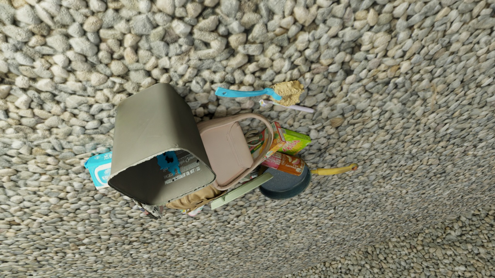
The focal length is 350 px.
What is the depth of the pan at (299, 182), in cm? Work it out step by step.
Edges: (259, 186), (356, 169)
Actual size across the line of sight ≈ 35.1 cm
Size in the image = √((356 − 259)² + (186 − 169)²) = 98 px
Distance from the camera = focal length × actual size / size in the image = 350 × 35.1 / 98 = 125.4 cm
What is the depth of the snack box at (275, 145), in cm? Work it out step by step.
Edges: (250, 152), (282, 131)
Actual size across the line of sight ≈ 11.6 cm
Size in the image = √((282 − 250)² + (152 − 131)²) = 38 px
Distance from the camera = focal length × actual size / size in the image = 350 × 11.6 / 38 = 106.8 cm
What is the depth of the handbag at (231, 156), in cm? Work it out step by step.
Edges: (206, 152), (273, 135)
Actual size across the line of sight ≈ 19.7 cm
Size in the image = √((273 − 206)² + (152 − 135)²) = 69 px
Distance from the camera = focal length × actual size / size in the image = 350 × 19.7 / 69 = 99.9 cm
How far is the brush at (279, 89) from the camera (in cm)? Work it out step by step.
Edges: (215, 94), (304, 86)
Actual size across the line of sight ≈ 22.7 cm
Size in the image = √((304 − 215)² + (94 − 86)²) = 89 px
Distance from the camera = focal length × actual size / size in the image = 350 × 22.7 / 89 = 89.3 cm
